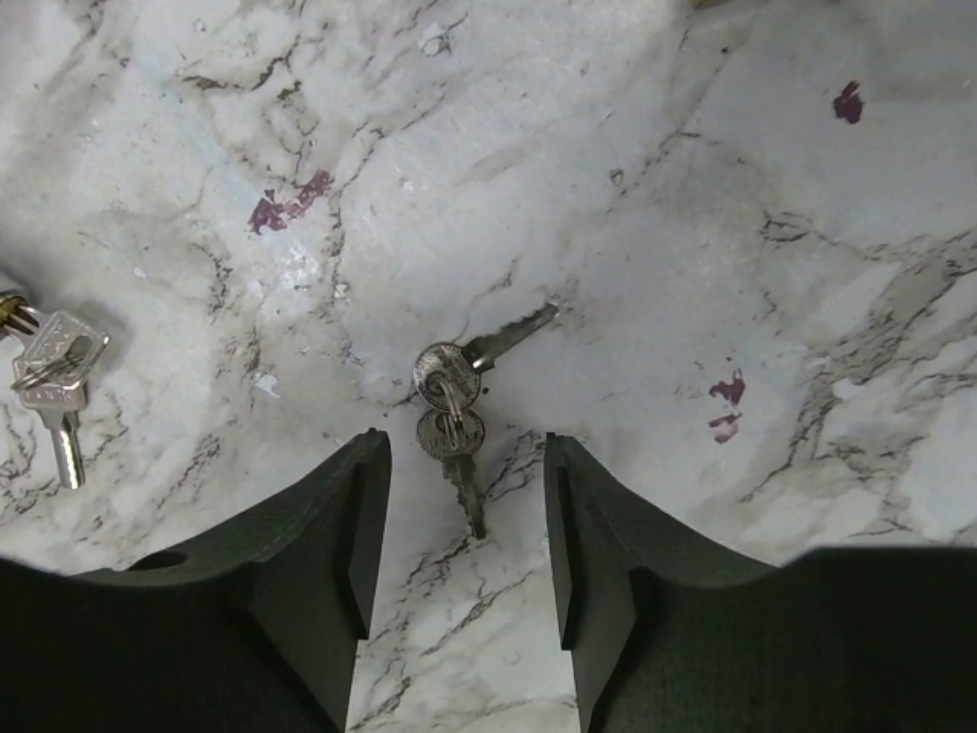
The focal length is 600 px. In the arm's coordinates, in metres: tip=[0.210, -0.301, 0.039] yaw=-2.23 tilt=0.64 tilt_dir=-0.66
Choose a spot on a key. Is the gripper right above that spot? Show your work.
Key: pixel (455, 365)
Where the gripper would land: (469, 421)
Gap right in the picture ≈ -0.004 m
Gap up in the picture ≈ 0.016 m
Picture right, in the arm's axes = (cos(yaw), sin(yaw)) = (cos(-2.23), sin(-2.23)) = (-0.612, -0.790)
Picture up, in the arm's axes = (-sin(yaw), cos(yaw)) = (0.790, -0.612)
Move = gap right * picture right + gap up * picture up = -0.004 * (-0.612, -0.790) + 0.016 * (0.790, -0.612) = (0.015, -0.007) m
Target = tip + move = (0.210, -0.301) + (0.015, -0.007) = (0.225, -0.308) m
Distance to move = sqrt(0.015^2 + (-0.007)^2) = 0.017 m
Lined up (within 0.02 m)? 0.017 < 0.02, so yes
